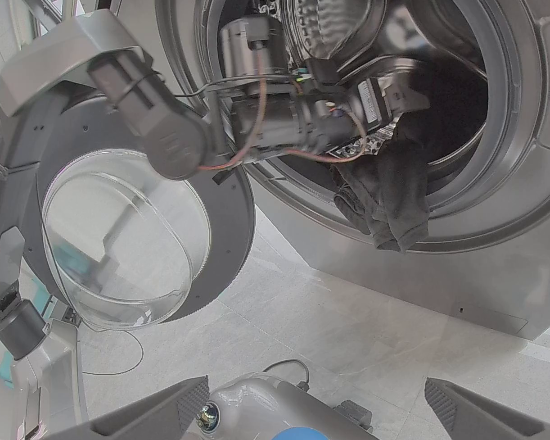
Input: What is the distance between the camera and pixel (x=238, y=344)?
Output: 65.8 centimeters
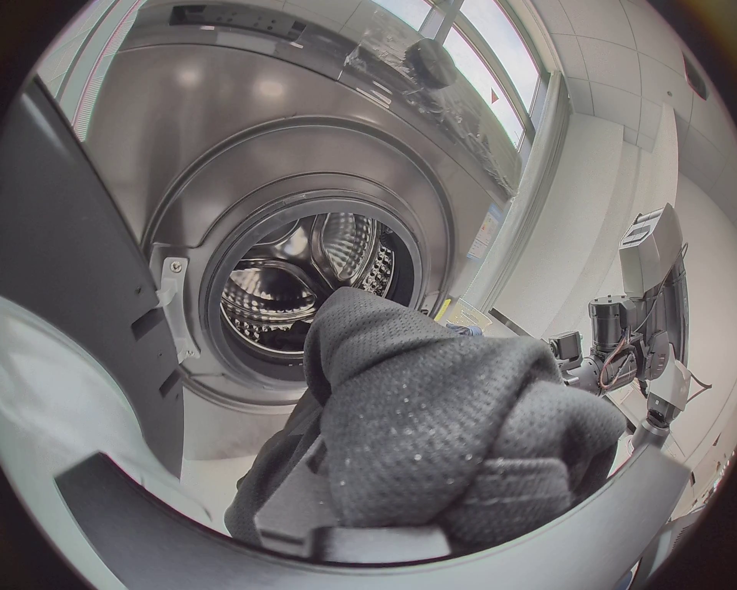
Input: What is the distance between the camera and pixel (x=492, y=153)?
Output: 22.3 centimeters
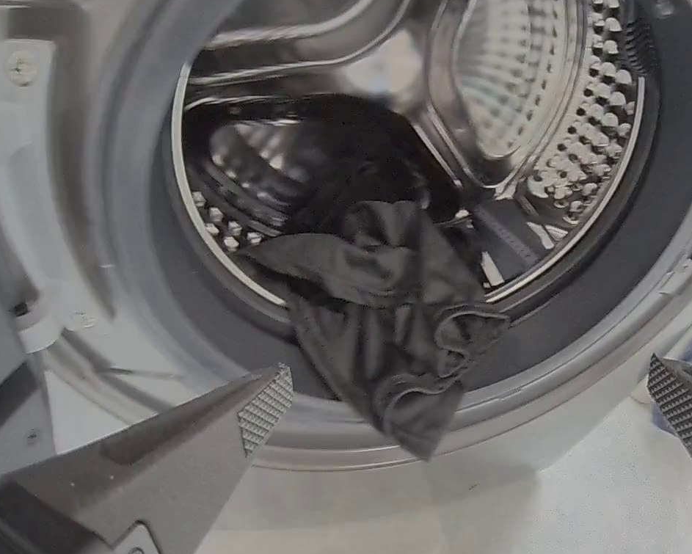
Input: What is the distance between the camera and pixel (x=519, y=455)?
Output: 40.8 centimeters
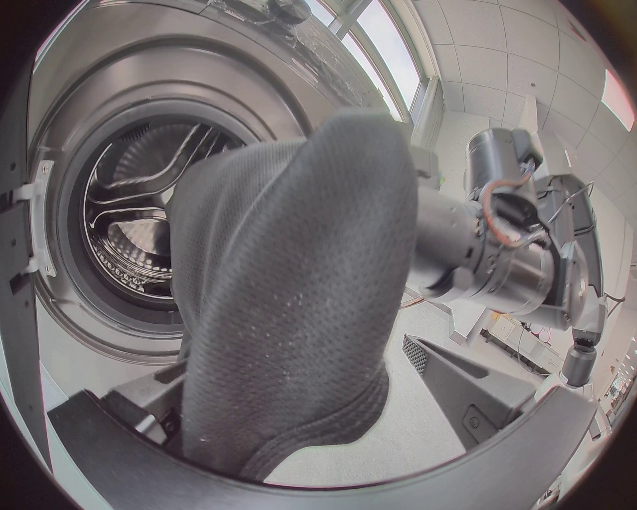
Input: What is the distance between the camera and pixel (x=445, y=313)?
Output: 190.8 centimeters
